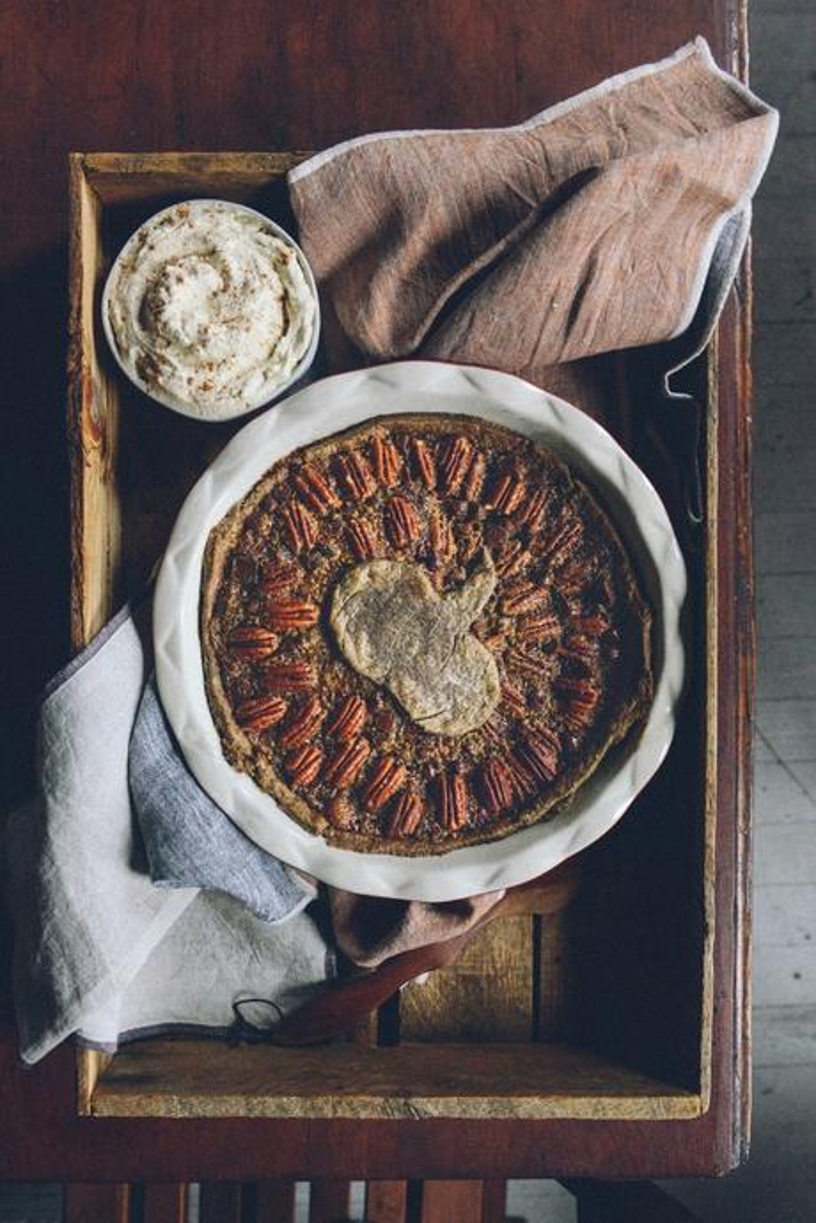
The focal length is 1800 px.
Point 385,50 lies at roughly 983 millimeters from the camera.
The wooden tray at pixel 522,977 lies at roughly 1020 millimeters from the camera.
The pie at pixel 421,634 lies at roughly 968 millimeters from the camera.
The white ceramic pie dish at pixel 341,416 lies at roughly 958 millimeters from the camera.
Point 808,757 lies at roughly 1258 millimeters from the camera.
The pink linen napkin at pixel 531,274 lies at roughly 933 millimeters from the camera.
